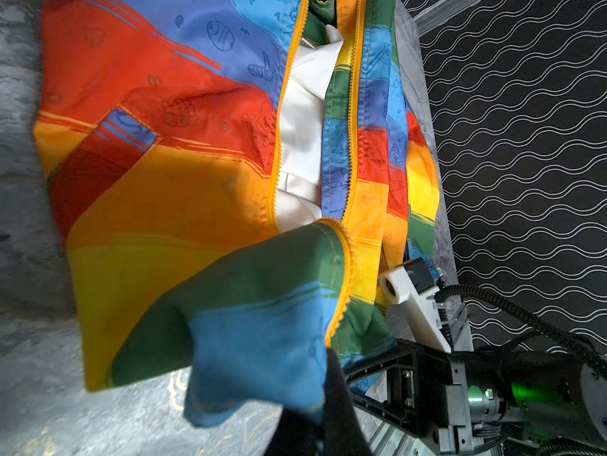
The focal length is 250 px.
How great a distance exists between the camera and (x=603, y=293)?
468 millimetres

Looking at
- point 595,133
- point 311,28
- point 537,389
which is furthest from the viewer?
point 595,133

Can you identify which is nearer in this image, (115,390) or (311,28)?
(115,390)

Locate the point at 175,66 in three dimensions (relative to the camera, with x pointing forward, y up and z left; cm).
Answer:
(14.9, 8.8, 7.4)

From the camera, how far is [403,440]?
0.334m

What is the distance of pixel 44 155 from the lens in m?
0.124

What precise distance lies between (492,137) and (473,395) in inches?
23.28

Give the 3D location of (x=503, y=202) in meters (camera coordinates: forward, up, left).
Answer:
(0.573, 0.057, -0.480)

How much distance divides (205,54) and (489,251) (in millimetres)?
704

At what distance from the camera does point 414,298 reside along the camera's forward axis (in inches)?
9.79

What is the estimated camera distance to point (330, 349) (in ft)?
0.293

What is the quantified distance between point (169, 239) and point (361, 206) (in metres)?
0.168

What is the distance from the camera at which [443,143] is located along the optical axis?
26.01 inches

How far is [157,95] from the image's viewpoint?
14.6cm

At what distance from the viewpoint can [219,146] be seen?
0.537 feet

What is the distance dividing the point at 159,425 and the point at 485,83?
81.4 cm

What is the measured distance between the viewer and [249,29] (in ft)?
0.608

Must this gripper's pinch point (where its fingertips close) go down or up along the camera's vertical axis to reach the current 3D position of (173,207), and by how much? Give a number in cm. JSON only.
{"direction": "up", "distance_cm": 5.7}

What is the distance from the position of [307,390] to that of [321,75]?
0.252 meters

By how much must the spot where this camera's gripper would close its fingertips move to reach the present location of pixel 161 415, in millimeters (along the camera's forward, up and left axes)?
(54, -50, 84)

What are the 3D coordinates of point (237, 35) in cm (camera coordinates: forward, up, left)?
(17.7, 12.7, 4.6)

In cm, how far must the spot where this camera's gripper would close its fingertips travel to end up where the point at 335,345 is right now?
15.9

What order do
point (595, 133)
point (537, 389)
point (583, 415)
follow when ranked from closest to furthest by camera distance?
point (583, 415) < point (537, 389) < point (595, 133)

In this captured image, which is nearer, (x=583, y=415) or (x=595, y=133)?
(x=583, y=415)

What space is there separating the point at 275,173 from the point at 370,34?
174 millimetres

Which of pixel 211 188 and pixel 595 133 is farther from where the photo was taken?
pixel 595 133

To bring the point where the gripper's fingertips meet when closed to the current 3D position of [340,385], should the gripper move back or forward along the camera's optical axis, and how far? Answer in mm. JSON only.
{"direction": "back", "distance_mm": 23}
